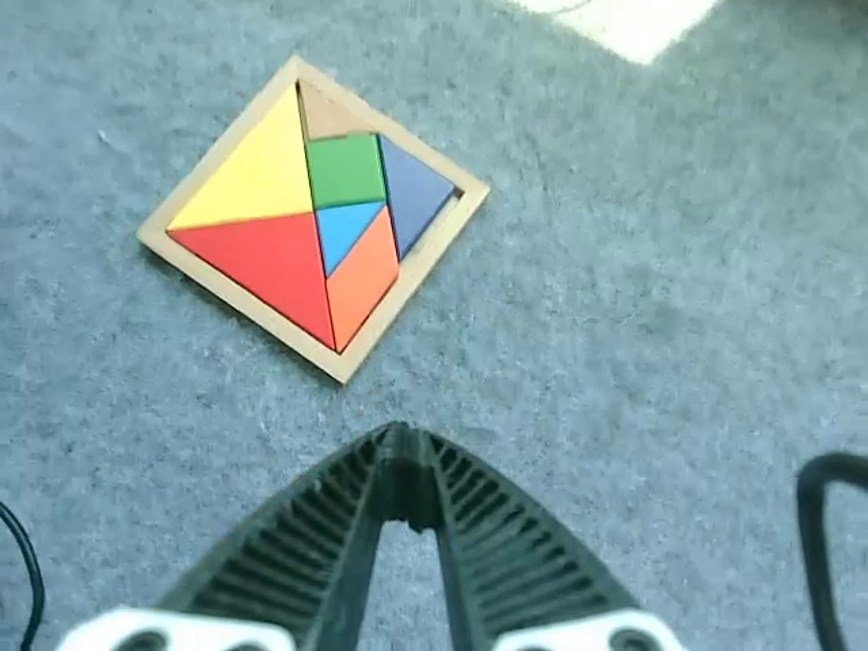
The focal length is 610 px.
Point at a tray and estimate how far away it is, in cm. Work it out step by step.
Position in the image: (246, 299)
Edges: (215, 144), (418, 287)
Span in pixels = √((418 - 215)² + (287 - 144)²) = 248 px
True span ≈ 11.9 cm
Distance from the camera = focal length · true span / span in pixels = 610 · 11.9 / 248 = 29.3 cm
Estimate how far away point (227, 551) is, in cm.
8.8
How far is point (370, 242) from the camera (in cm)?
29.1
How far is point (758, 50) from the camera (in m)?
0.336
